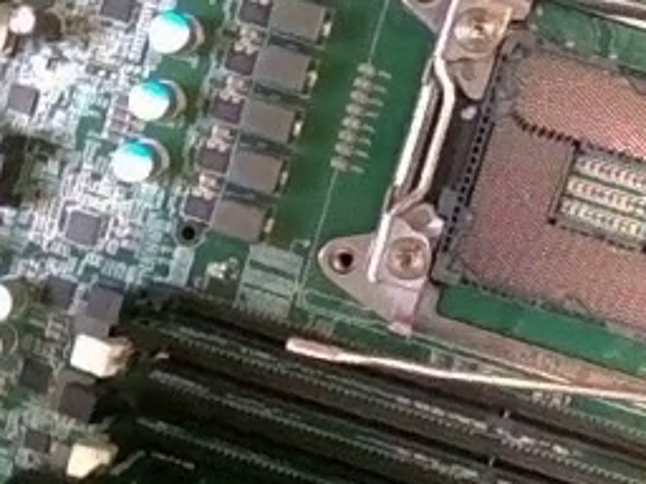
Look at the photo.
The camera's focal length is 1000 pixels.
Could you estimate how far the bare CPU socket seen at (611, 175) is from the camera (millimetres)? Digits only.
192

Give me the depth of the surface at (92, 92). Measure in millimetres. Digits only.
208

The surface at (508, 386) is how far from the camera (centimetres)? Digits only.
19.9

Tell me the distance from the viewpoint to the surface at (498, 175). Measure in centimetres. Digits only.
19.4

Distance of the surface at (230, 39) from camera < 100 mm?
No.

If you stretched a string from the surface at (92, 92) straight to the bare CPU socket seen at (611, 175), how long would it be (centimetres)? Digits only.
10.7

